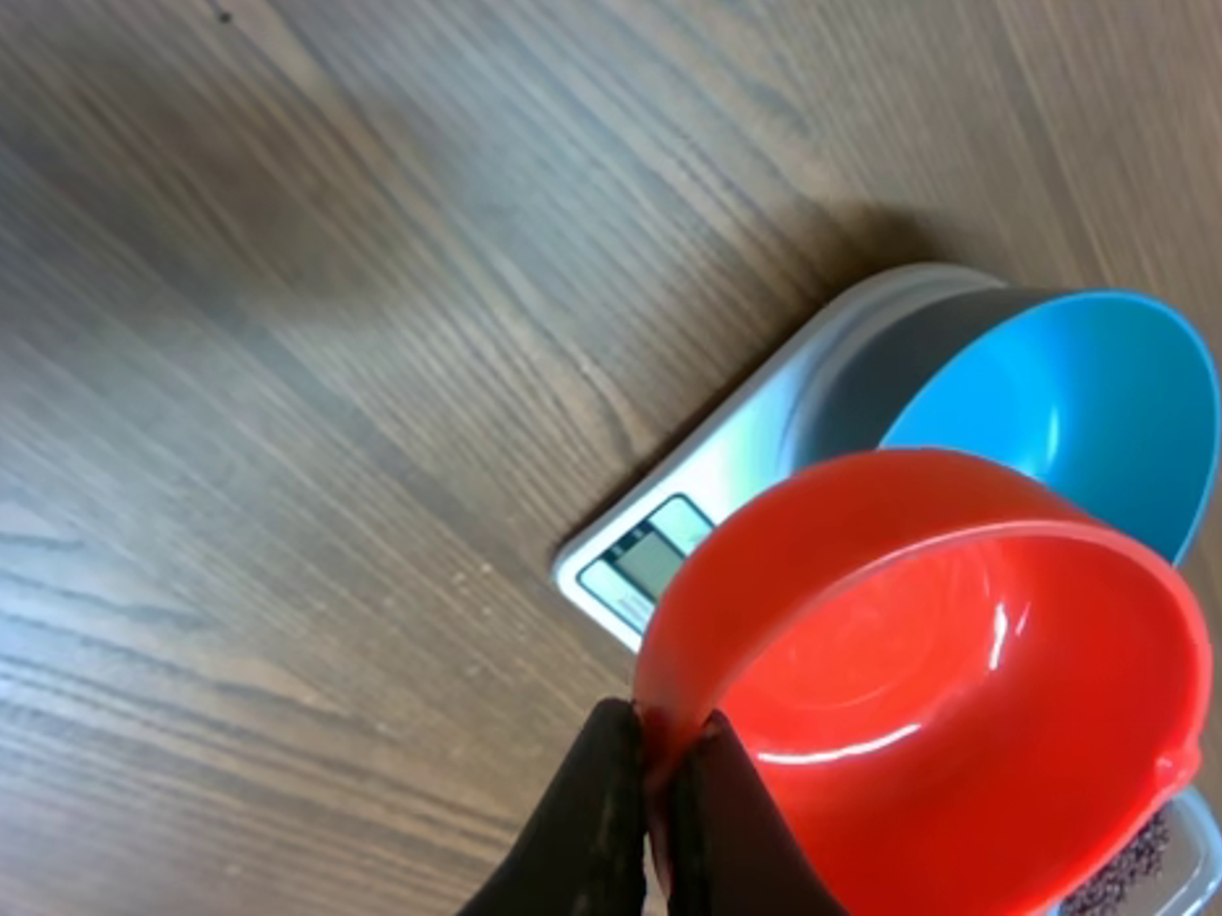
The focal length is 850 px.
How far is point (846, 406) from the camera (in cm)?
28.3
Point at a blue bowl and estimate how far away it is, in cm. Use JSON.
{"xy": [1050, 380], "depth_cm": 34.4}
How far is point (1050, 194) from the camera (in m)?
0.373
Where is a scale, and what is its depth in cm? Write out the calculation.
Pixel: (754, 443)
Endpoints: (586, 613), (961, 267)
Apparent span = √((961 - 586)² + (613 - 267)²) = 510 px
Real span ≈ 20.4 cm
Depth = focal length · real span / apparent span = 850 · 20.4 / 510 = 34.0 cm
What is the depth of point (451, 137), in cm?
27.0
